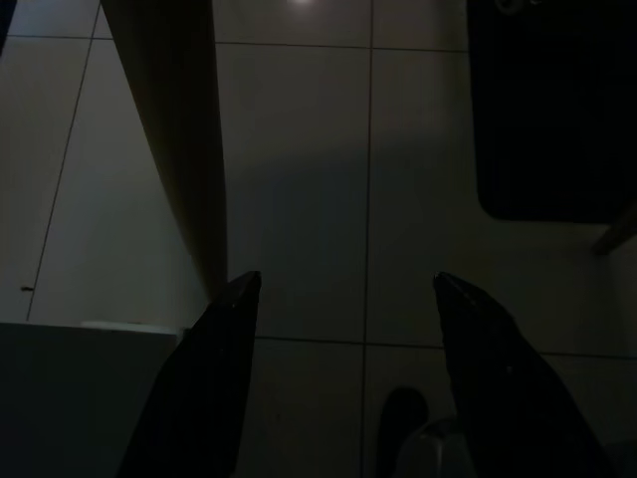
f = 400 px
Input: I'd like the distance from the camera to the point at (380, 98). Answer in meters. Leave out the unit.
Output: 0.822
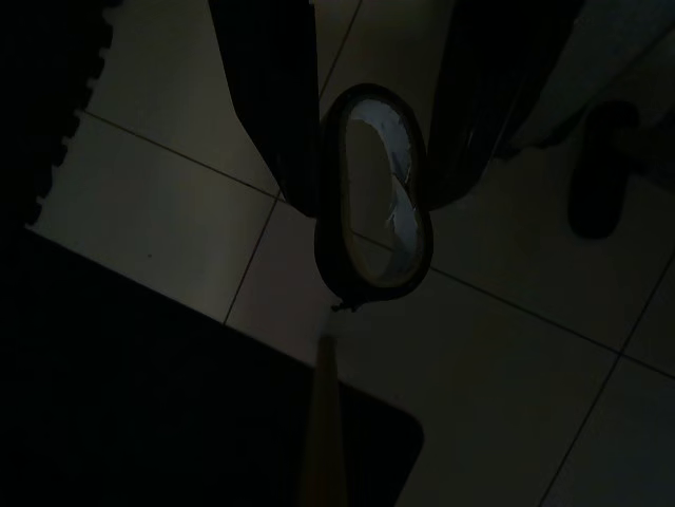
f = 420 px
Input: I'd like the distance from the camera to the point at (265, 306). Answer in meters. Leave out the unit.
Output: 0.722
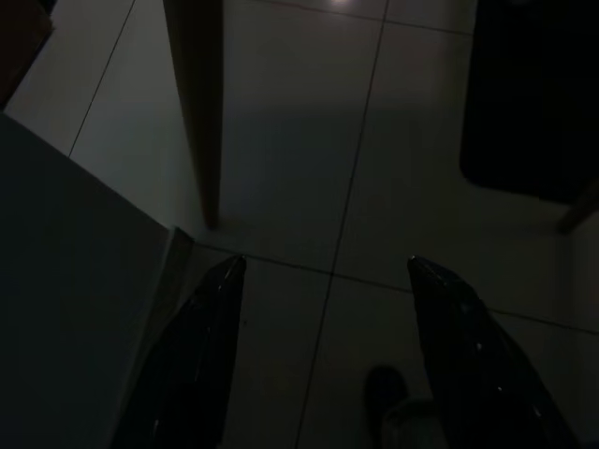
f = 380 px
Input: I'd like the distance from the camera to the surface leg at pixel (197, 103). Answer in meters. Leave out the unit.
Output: 0.402
